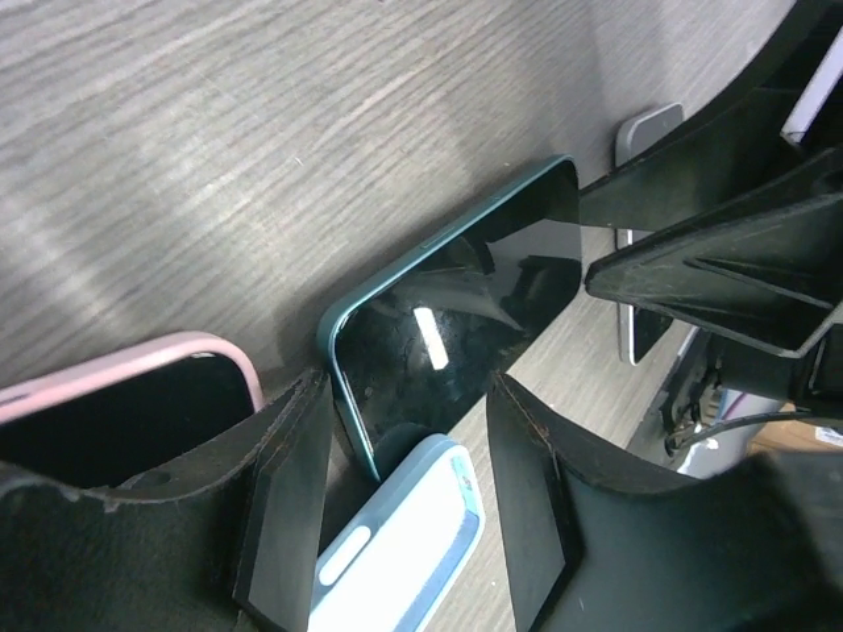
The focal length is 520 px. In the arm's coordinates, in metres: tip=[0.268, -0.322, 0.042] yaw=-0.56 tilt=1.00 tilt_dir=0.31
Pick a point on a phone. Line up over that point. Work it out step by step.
Phone: at (414, 342)
Going straight down, the gripper lands at: (377, 372)
Offset right in the picture ≈ 0.016 m
Offset up in the picture ≈ 0.006 m
Picture right, in the arm's axes = (cos(yaw), sin(yaw)) = (cos(-0.56), sin(-0.56)) = (0.847, -0.531)
Picture up, in the arm's axes = (-sin(yaw), cos(yaw)) = (0.531, 0.847)
Move = offset right × picture right + offset up × picture up = 0.016 × (0.847, -0.531) + 0.006 × (0.531, 0.847) = (0.017, -0.003) m
Target = tip + move = (0.268, -0.322) + (0.017, -0.003) = (0.285, -0.325) m
Distance to move = √(0.017² + (-0.003)²) = 0.017 m
Lined up before the move (within 0.02 m)? 0.017 < 0.02, so yes
